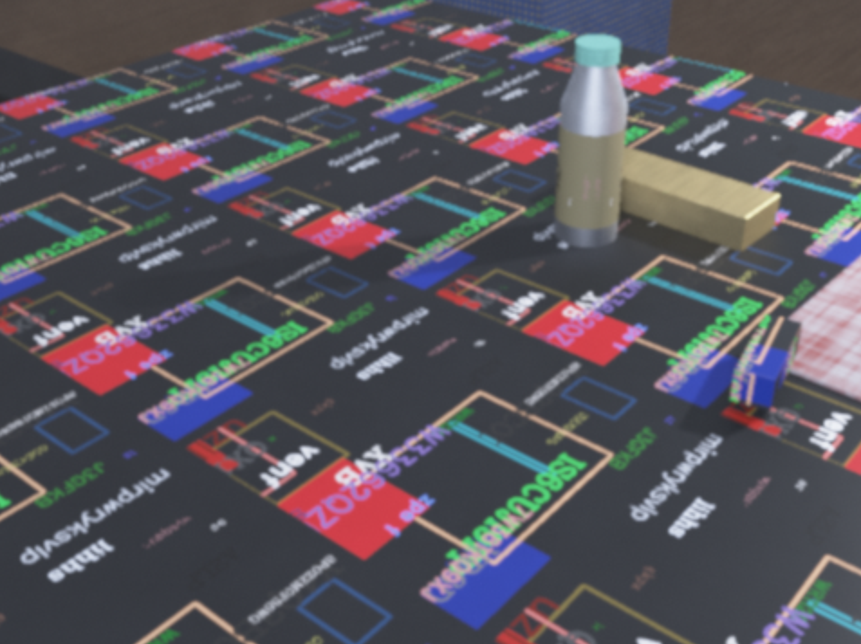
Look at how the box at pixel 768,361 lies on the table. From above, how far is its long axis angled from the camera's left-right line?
61 degrees.
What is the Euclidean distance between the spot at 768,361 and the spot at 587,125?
217 millimeters.
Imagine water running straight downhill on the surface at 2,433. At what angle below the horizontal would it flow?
0 degrees.
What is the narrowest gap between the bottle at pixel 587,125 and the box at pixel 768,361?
157 millimeters.
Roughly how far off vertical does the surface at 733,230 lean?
1 degree.
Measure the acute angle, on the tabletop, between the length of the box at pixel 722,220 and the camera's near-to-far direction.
47 degrees.
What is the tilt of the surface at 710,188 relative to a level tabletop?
0 degrees.
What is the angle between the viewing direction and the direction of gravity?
58 degrees.
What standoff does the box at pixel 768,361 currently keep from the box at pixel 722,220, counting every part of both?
124 millimeters.
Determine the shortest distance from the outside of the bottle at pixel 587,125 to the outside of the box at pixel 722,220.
25 millimeters.
